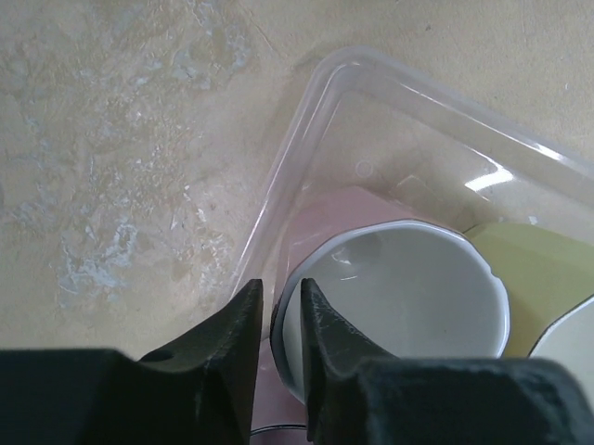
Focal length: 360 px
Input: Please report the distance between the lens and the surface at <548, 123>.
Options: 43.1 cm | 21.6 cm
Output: 21.6 cm
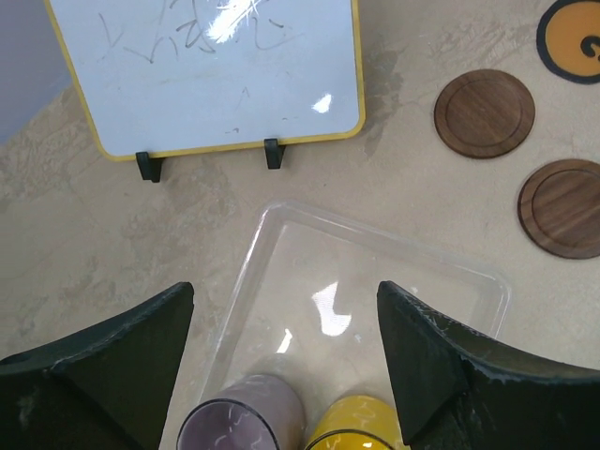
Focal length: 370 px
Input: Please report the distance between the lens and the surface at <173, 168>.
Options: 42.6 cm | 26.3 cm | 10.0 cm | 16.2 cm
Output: 42.6 cm
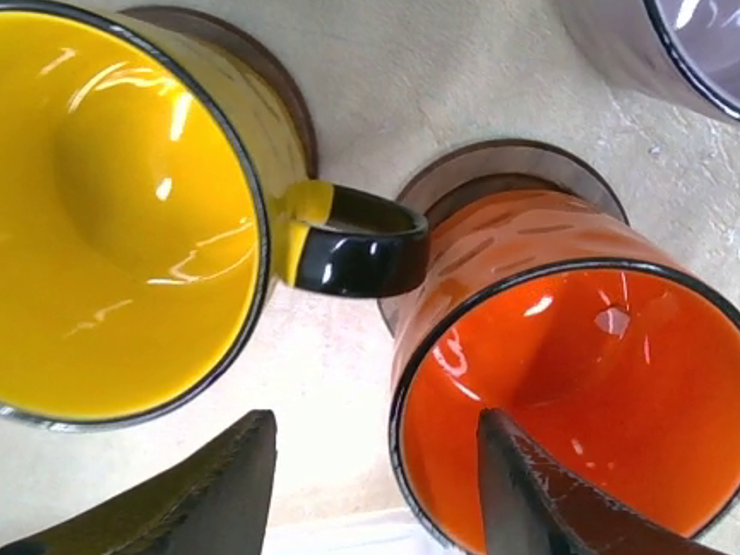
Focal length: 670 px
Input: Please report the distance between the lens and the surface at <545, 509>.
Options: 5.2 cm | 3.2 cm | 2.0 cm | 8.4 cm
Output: 8.4 cm
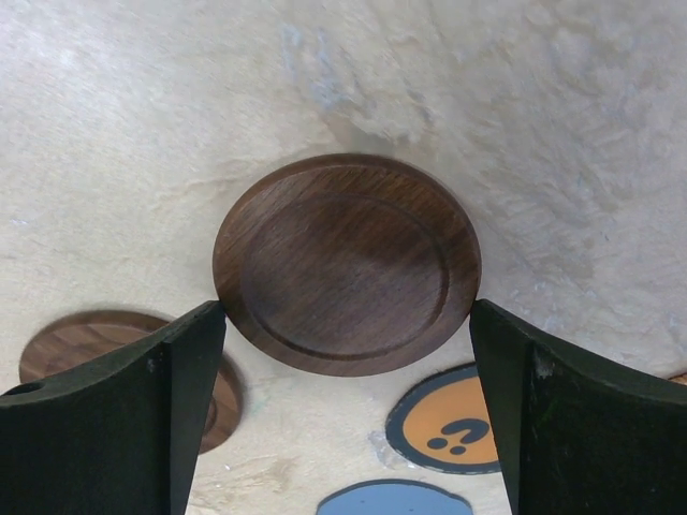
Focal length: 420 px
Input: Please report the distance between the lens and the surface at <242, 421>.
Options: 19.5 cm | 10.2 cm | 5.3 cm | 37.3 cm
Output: 19.5 cm
